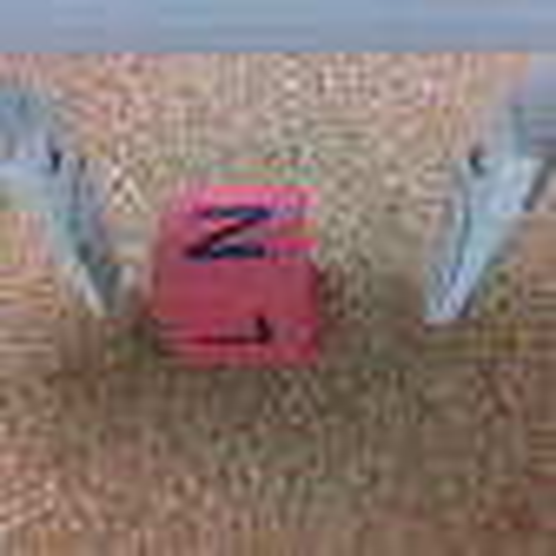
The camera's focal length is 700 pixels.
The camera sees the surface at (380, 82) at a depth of 0.247 m.
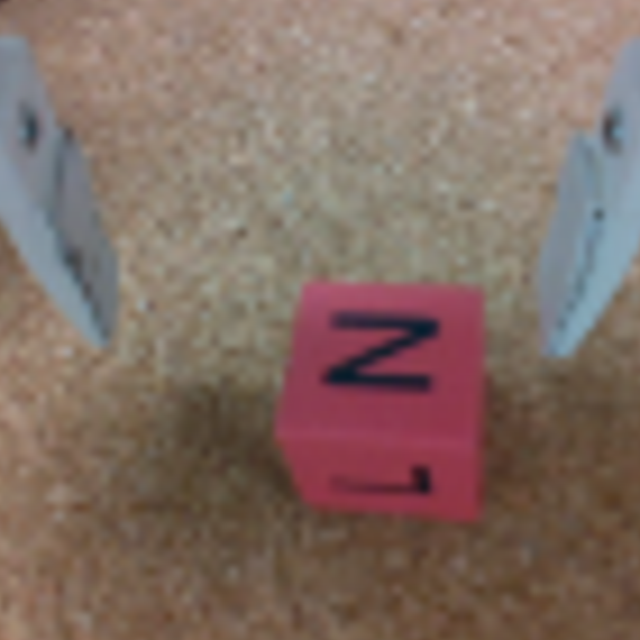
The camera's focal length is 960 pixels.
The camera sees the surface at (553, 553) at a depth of 0.185 m.
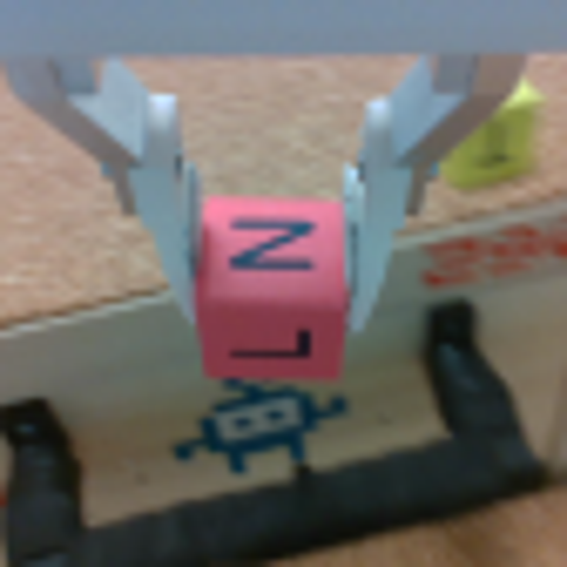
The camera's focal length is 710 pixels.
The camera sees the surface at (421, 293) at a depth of 0.303 m.
